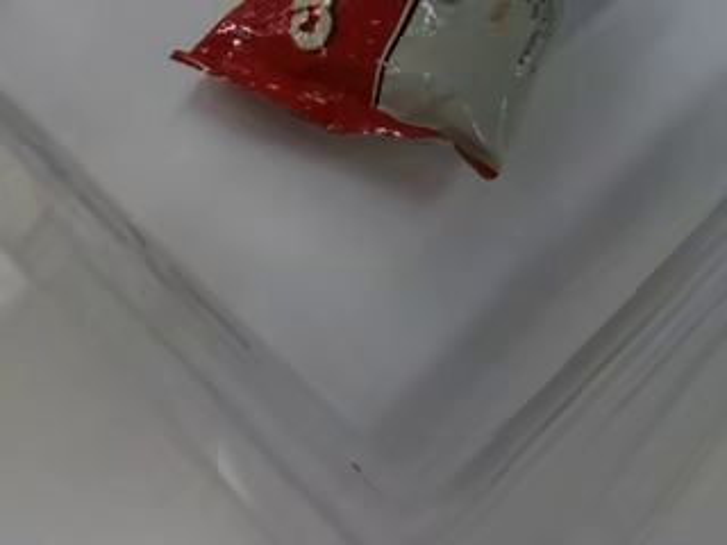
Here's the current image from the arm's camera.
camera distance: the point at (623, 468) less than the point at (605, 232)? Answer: yes
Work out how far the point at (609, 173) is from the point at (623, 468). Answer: 14.8 centimetres
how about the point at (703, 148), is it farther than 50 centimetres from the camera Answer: no
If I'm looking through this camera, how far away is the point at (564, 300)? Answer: 32.7 centimetres
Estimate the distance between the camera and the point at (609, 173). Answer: 35.5 centimetres
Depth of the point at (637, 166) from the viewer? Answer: 35.7 centimetres
